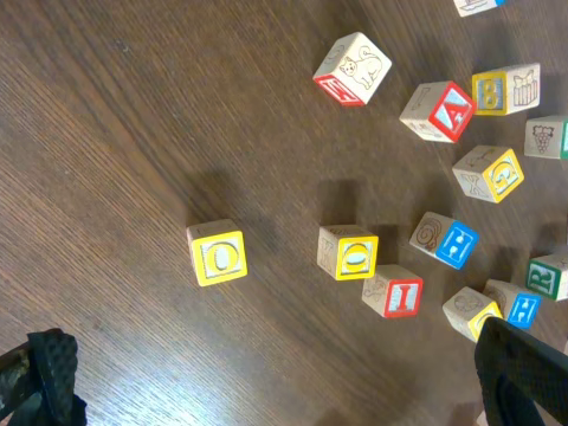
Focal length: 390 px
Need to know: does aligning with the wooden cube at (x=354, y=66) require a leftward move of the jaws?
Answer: no
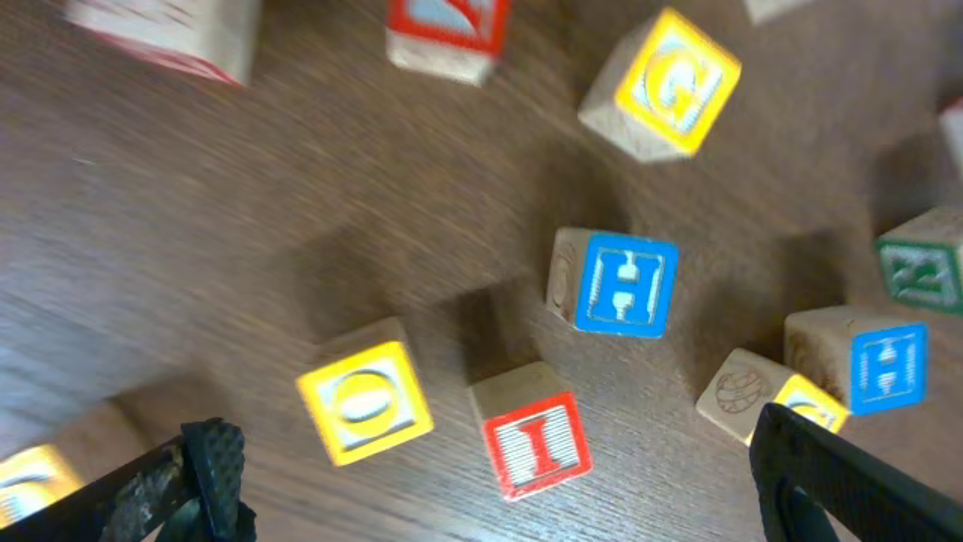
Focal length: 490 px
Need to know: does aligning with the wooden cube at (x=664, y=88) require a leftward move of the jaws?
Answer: no
